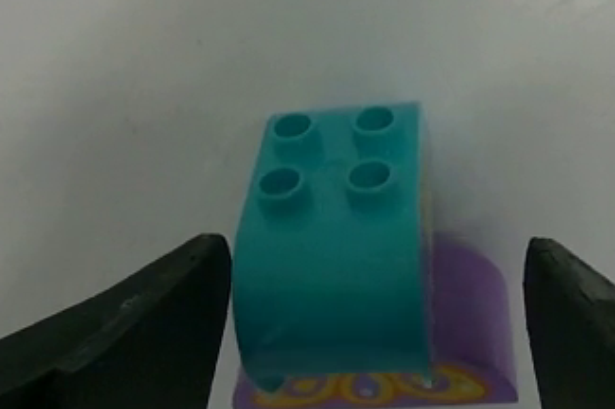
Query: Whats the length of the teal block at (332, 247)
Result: ~51 millimetres
